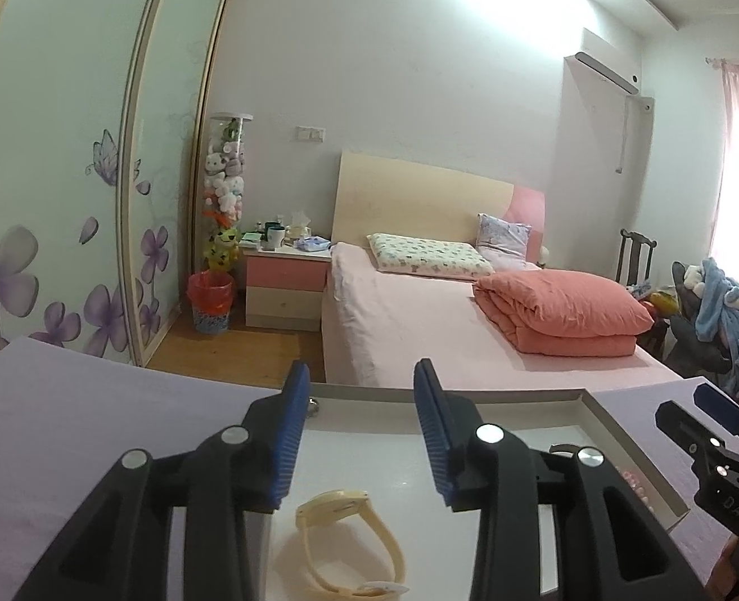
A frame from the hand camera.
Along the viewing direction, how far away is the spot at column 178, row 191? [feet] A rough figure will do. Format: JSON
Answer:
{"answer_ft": 5}
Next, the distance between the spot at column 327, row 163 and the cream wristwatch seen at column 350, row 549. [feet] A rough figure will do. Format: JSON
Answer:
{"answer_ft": 7}
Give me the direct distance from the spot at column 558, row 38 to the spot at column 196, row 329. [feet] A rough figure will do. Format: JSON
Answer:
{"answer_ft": 11}
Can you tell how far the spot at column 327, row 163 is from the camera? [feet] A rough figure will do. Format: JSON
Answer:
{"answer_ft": 6}
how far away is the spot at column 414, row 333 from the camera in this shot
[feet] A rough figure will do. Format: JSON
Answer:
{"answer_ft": 4}
